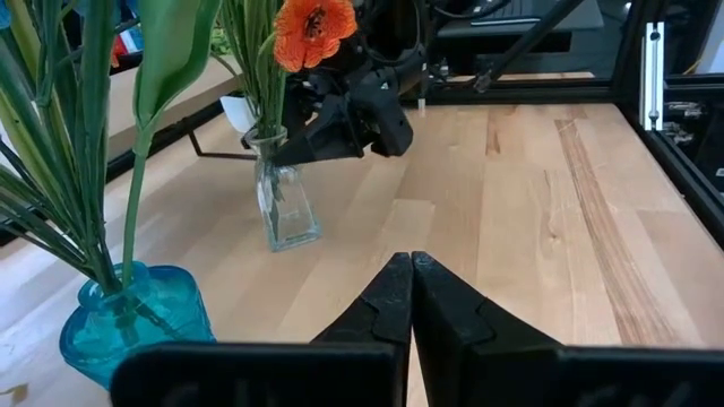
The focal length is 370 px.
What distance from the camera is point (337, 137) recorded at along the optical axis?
0.32 meters

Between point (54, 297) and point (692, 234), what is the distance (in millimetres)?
576

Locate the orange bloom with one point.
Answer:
[313,27]

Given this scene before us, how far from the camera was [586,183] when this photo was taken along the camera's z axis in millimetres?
394

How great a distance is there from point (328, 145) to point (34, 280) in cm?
32.6

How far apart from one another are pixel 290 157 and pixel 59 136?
0.18 metres

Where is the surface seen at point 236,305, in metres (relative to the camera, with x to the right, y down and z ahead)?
(-0.107, 0.082, 0.304)

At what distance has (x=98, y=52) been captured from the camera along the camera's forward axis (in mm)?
131

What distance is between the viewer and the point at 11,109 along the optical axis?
13.5 cm

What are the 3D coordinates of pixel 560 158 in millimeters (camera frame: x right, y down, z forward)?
(238, -59, 443)

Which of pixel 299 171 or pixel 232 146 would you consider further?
pixel 232 146

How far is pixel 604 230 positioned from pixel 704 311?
96 mm

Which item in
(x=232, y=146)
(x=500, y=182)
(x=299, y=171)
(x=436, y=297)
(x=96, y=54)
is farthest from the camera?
(x=232, y=146)

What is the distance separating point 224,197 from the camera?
1.507ft

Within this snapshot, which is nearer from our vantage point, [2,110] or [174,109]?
[2,110]

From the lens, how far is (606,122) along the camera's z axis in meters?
0.51

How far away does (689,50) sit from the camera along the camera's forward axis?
275.3 centimetres

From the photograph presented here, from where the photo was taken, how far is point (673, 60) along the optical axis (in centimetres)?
286.6
